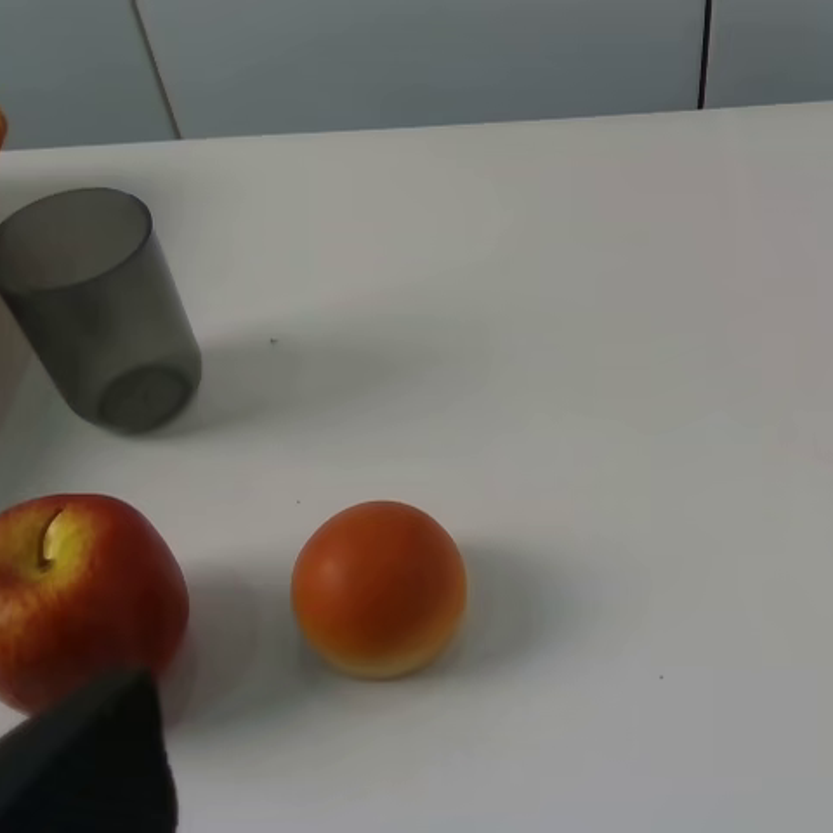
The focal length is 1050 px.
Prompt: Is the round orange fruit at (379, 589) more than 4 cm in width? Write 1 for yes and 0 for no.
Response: 1

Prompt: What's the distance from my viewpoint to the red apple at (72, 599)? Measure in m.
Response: 0.364 m.

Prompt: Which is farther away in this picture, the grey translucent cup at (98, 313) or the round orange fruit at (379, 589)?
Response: The grey translucent cup is the farther one.

